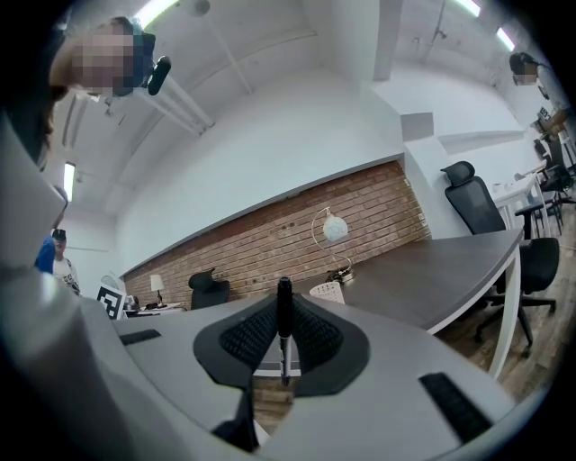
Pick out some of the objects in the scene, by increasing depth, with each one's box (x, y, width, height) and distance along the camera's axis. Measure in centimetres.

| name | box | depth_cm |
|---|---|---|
| white plastic basket | [310, 282, 35, 21] | 31.8 |
| white table lamp | [311, 207, 43, 76] | 66.9 |
| white globe lamp | [323, 211, 24, 31] | 66.9 |
| black office chair | [188, 268, 42, 42] | 105.3 |

